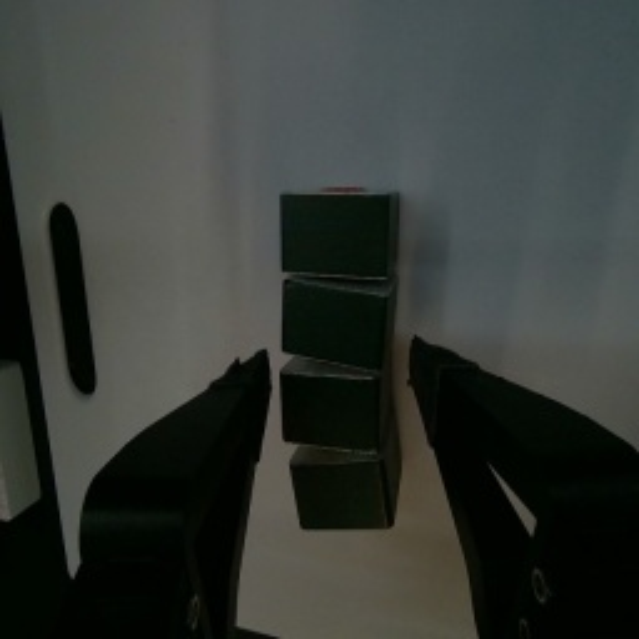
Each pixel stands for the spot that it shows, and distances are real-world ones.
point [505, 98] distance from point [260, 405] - 5.2 inches
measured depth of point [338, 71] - 6.6 inches
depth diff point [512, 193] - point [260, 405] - 1.1 inches
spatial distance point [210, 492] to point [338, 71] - 5.5 inches
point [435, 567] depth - 7.3 inches
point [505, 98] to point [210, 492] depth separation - 2.8 inches
